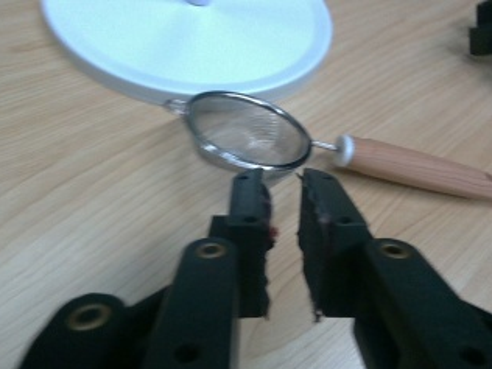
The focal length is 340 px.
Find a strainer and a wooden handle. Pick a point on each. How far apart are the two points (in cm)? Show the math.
Strainer: at (249, 136), depth ≈ 20.4 cm
Wooden handle: at (385, 161), depth ≈ 18.7 cm
Offset in the image plane ≈ 7.7 cm
Depth offset = 20.4 - 18.7 = 1.7 cm
Distance = √(offset in the image plane² + depth offset²) = √(7.7² + 1.7²) = 7.9 cm
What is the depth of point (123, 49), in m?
0.215
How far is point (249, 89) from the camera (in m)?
0.214
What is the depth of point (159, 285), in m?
0.153
